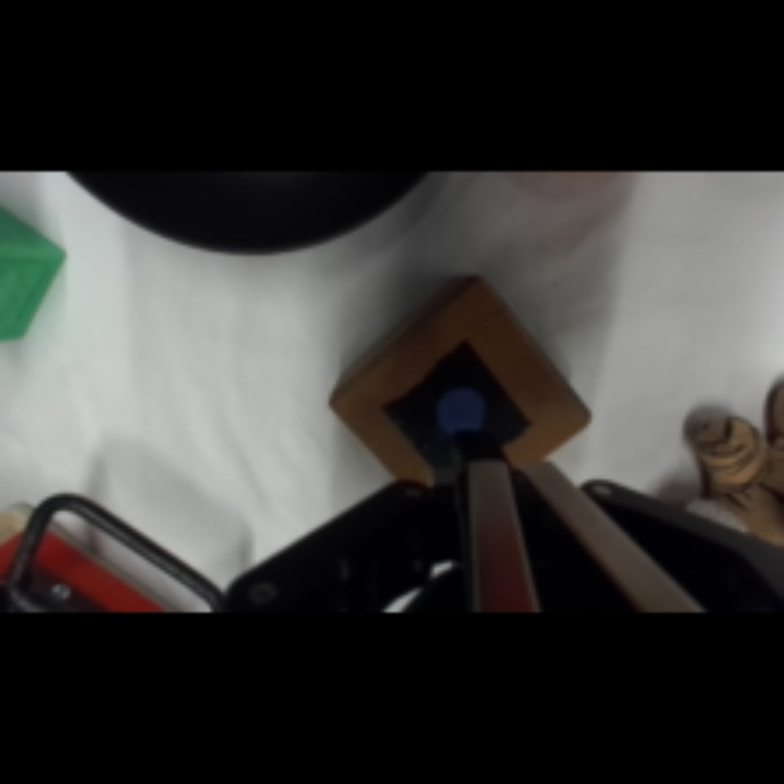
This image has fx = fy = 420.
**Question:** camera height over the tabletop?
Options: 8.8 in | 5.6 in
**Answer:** 8.8 in

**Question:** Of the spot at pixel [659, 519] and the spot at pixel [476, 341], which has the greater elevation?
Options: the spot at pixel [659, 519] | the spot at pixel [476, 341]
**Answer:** the spot at pixel [659, 519]

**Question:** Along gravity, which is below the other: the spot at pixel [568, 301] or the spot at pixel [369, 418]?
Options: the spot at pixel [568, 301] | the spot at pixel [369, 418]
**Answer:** the spot at pixel [568, 301]

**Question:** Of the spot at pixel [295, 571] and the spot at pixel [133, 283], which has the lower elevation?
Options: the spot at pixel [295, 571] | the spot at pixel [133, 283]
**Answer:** the spot at pixel [133, 283]

